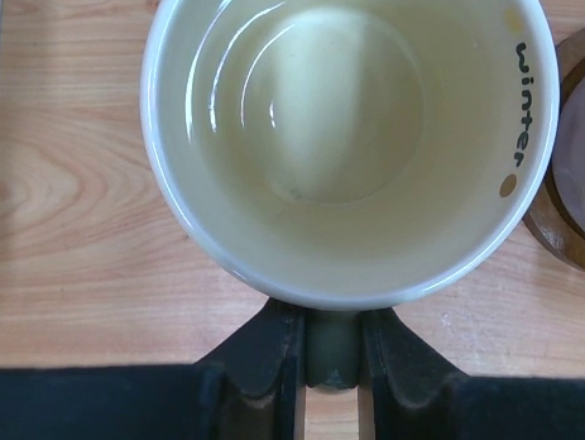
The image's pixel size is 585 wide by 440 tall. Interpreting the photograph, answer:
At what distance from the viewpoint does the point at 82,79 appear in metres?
0.207

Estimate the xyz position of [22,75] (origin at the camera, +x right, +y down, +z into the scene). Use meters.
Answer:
(-0.108, -0.058, 0.208)

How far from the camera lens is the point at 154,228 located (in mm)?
209

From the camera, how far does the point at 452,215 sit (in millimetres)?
111

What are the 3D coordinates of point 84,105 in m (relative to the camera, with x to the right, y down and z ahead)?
(-0.084, -0.046, 0.207)

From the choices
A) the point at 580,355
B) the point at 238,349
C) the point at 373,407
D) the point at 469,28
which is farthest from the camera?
the point at 580,355

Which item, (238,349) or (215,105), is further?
(215,105)

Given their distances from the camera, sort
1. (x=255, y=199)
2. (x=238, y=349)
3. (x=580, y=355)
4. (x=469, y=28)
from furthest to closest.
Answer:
(x=580, y=355) → (x=255, y=199) → (x=469, y=28) → (x=238, y=349)

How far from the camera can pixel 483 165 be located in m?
0.109

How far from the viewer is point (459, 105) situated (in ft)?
0.398

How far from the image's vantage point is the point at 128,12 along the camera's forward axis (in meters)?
0.204

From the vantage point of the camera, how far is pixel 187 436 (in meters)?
0.035

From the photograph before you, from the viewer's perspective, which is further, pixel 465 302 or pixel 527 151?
pixel 465 302

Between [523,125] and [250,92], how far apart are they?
0.071 meters

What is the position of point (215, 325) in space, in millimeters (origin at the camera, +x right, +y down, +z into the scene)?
(-32, 44, 210)

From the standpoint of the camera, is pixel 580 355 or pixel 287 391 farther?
pixel 580 355

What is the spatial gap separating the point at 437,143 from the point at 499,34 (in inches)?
1.32

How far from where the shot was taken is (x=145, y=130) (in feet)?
0.318

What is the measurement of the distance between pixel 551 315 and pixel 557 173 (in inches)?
2.46

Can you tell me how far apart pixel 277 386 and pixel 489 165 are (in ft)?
0.227

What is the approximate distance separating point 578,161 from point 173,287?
16.4 centimetres

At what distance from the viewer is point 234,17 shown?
11.7 cm

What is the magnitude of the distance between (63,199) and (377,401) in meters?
0.183
